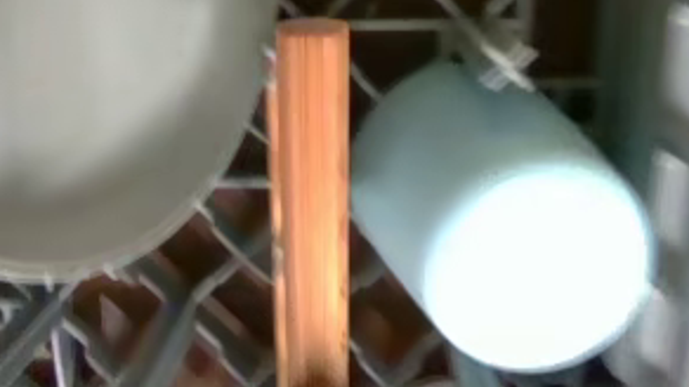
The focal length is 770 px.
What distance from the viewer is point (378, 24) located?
0.841ft

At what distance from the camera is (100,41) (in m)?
0.19

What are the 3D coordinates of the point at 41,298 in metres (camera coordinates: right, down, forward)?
(-0.118, 0.041, 0.296)

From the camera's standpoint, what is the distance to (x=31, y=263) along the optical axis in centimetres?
14.5

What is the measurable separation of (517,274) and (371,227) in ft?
0.21

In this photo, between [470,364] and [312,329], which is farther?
[470,364]

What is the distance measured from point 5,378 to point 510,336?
212 mm

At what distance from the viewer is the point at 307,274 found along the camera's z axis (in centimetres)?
8.5

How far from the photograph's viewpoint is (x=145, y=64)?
202mm

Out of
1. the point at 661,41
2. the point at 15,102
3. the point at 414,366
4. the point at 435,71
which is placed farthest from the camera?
the point at 414,366

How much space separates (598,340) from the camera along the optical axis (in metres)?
0.19

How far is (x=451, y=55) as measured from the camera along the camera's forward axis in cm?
25.5

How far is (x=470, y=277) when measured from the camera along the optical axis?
0.18 m

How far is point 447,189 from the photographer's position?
0.18m

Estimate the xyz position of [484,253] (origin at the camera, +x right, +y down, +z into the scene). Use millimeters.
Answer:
(32, 14, 178)

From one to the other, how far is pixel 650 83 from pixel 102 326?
222mm

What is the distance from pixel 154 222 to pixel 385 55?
115 mm

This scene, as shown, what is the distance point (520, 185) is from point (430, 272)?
3.0 cm

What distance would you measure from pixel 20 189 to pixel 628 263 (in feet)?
0.45

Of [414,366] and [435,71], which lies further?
[414,366]

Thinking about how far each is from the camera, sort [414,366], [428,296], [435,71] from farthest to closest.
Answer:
[414,366], [435,71], [428,296]

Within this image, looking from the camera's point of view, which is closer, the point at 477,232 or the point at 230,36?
the point at 477,232

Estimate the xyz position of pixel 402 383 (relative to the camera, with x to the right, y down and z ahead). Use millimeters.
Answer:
(22, 72, 294)
